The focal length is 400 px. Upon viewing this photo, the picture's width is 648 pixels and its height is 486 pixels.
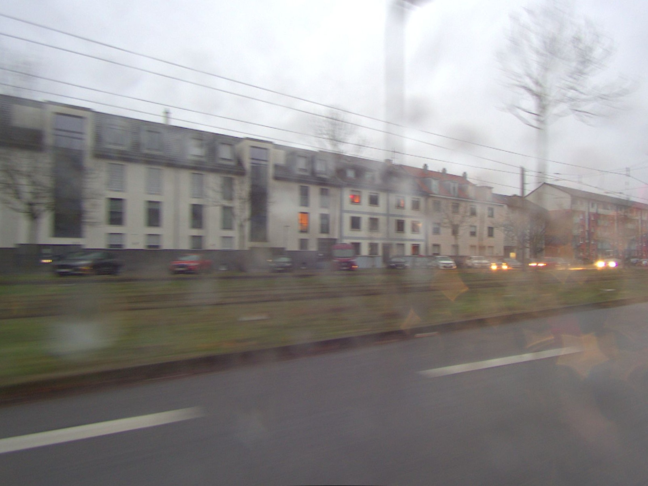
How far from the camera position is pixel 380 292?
470 inches

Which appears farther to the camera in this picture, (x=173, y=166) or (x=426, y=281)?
(x=173, y=166)

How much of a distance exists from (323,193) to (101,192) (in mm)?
22107

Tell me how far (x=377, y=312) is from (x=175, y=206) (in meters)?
32.6

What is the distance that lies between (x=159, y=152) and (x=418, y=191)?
33277mm

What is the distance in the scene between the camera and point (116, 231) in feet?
112

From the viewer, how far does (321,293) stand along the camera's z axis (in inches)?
454

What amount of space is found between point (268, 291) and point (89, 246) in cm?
2745

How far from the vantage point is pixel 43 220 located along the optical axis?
31467 mm

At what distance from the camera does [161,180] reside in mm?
36149

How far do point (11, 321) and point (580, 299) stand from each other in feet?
42.1

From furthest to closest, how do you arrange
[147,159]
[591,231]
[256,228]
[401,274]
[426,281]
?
1. [591,231]
2. [256,228]
3. [147,159]
4. [401,274]
5. [426,281]

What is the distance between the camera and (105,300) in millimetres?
9559

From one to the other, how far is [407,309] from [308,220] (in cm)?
3674

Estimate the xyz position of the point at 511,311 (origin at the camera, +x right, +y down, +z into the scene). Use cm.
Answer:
(423, 147, 881)

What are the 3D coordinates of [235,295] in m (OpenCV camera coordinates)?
(-2.36, 1.34, 10.71)

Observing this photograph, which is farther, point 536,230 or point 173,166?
point 173,166

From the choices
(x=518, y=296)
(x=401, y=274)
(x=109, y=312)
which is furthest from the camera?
(x=401, y=274)

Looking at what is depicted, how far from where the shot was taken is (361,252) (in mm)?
48749

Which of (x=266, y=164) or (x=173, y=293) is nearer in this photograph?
(x=173, y=293)

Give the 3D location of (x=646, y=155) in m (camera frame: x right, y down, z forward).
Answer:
(16.94, -4.43, 20.30)

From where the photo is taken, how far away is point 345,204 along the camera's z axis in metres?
47.5

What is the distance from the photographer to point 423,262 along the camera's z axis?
3902cm
